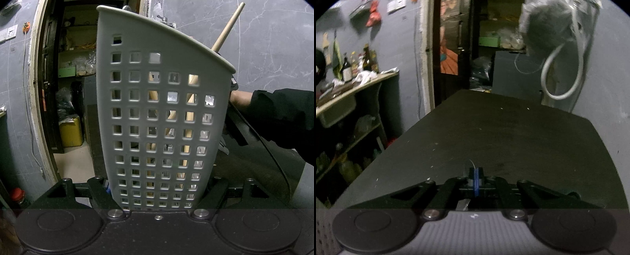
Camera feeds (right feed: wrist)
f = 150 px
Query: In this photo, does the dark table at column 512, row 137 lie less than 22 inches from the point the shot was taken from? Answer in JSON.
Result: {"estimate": true}
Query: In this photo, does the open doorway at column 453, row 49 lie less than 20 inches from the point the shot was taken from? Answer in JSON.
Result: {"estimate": false}
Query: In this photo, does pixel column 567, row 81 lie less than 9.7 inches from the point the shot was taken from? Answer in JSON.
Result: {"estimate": false}
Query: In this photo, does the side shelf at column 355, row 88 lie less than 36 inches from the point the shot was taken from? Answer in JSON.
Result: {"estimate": true}
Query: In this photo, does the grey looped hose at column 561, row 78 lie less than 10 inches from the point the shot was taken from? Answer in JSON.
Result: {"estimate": false}
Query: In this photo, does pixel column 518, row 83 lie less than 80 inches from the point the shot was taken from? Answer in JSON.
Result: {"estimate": true}
